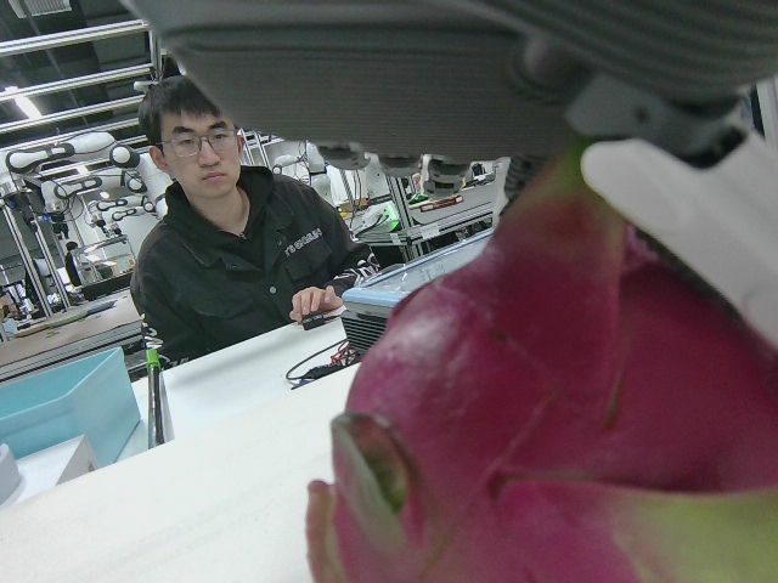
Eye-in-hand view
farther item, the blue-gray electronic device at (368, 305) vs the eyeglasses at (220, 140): the eyeglasses
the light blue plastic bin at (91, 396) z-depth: 61.7cm
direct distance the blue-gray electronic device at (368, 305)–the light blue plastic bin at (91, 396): 32.1cm
